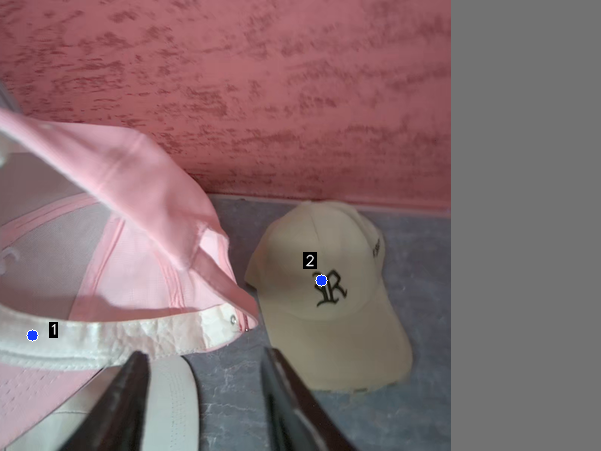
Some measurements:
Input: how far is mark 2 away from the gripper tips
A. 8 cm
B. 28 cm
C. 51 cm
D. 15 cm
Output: B.
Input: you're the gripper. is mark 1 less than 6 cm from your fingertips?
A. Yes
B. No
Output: B.
